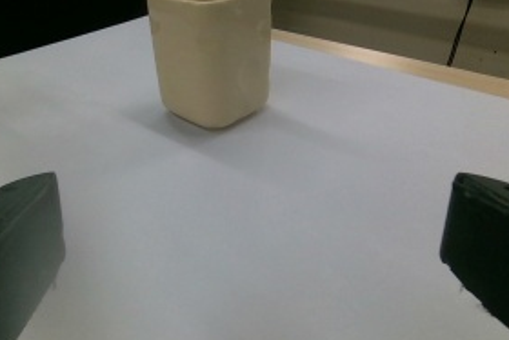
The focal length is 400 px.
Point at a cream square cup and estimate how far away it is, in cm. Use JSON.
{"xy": [209, 19], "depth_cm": 28.5}
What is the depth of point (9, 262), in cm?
6.8
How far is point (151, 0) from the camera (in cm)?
31.3
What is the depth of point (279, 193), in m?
0.271
